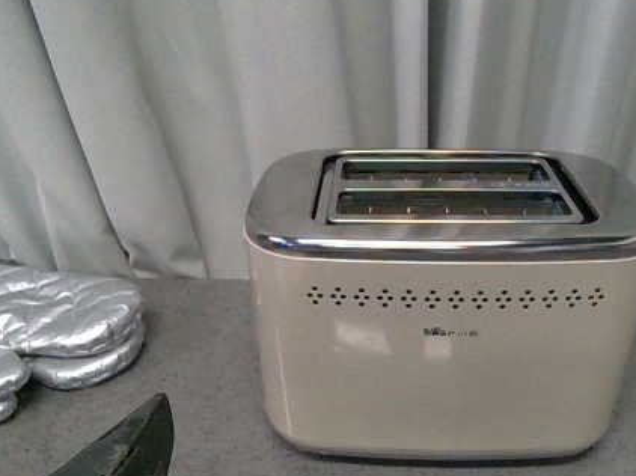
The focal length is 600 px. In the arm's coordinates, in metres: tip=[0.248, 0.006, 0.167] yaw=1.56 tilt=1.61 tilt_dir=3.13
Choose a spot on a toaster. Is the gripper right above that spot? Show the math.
Toaster: pixel (451, 297)
Spot straight below the gripper: below the picture
Gap right in the picture: about 0.039 m
Gap up in the picture: about 0.214 m
Picture right, in the arm's axes = (cos(yaw), sin(yaw)) = (cos(1.56), sin(1.56)) = (0.011, 1.000)
Picture up, in the arm's axes = (-sin(yaw), cos(yaw)) = (-1.000, 0.011)
Move = gap right * picture right + gap up * picture up = 0.039 * (0.011, 1.000) + 0.214 * (-1.000, 0.011) = (-0.214, 0.041) m
Goal = tip + move = (0.248, 0.006) + (-0.214, 0.041) = (0.034, 0.047) m
Distance to move = sqrt((-0.214)^2 + 0.041^2) = 0.218 m
Lined up (within 0.02 m)? 0.218 >= 0.02, so no
